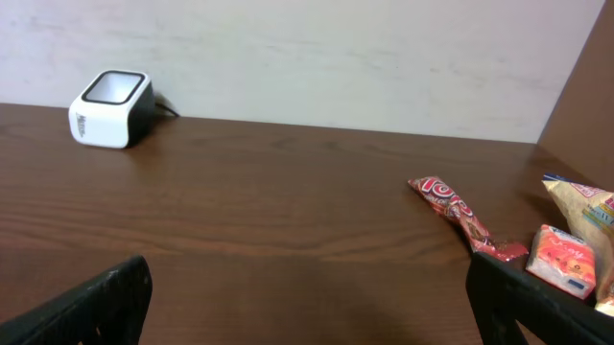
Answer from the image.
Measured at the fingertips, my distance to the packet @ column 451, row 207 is 34.8 centimeters.
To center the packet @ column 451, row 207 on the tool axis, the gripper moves 18.3 centimeters to the right and 13.2 centimeters down.
